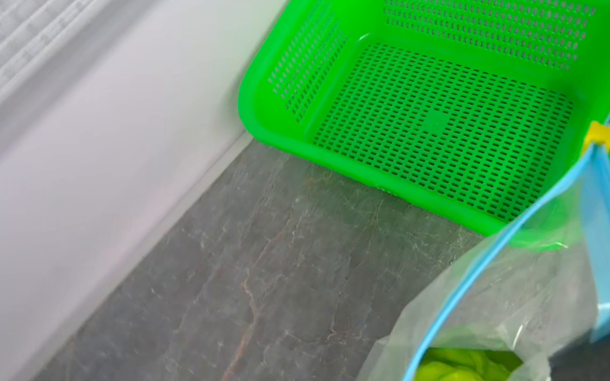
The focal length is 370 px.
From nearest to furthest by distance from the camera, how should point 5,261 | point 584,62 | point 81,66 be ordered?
point 584,62, point 81,66, point 5,261

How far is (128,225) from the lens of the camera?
0.54 meters

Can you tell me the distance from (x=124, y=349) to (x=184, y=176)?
8.50 inches

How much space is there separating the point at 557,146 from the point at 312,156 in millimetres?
265

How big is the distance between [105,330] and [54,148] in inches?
8.10

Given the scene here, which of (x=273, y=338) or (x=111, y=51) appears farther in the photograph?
(x=111, y=51)

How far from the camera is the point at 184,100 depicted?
0.50m

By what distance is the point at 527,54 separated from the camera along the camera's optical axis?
40.0 centimetres

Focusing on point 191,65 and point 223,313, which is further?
point 191,65

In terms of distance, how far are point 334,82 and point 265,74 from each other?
0.365 ft

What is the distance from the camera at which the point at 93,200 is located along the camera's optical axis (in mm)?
497

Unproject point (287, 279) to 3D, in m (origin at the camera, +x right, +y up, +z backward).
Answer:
(-0.017, -0.098, -0.426)

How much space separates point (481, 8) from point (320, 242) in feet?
1.01

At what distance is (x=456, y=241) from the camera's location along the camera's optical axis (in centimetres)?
36.9

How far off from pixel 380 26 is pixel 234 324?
402 mm

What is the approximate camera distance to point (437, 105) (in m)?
0.44

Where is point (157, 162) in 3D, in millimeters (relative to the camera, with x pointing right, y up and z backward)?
(-179, 28, -520)

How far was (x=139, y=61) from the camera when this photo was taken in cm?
45.4

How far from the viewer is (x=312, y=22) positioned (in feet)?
1.53

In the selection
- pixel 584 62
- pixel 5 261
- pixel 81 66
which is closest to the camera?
pixel 584 62

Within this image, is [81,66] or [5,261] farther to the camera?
[5,261]

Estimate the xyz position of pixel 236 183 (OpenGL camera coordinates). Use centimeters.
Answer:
(-8.3, 0.5, -51.1)

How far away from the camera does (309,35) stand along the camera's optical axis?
46.7cm
